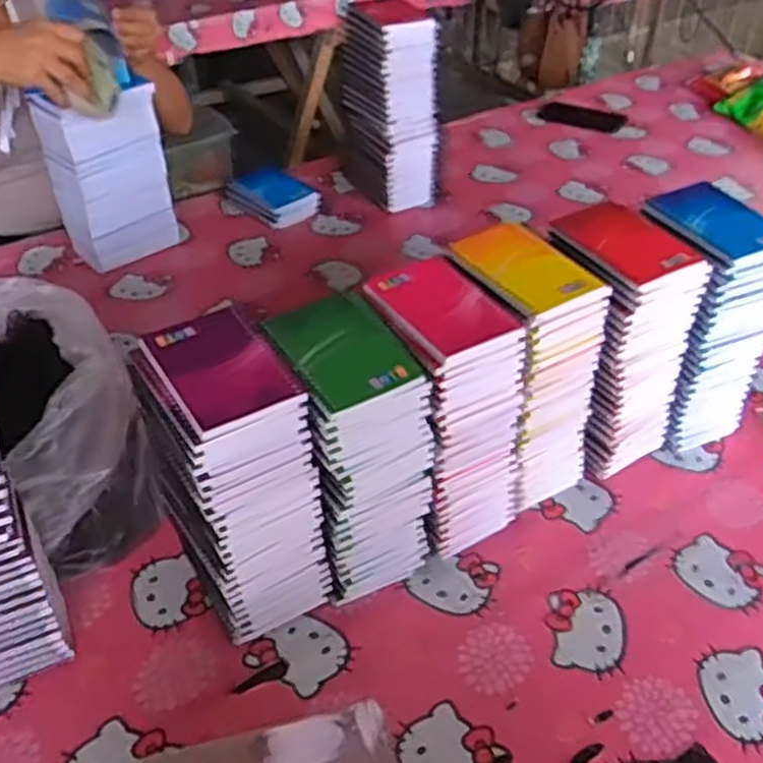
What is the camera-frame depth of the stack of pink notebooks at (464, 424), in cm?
75.7
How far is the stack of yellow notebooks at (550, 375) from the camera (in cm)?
80.2
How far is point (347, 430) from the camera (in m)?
0.660
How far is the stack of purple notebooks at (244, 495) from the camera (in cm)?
67.8
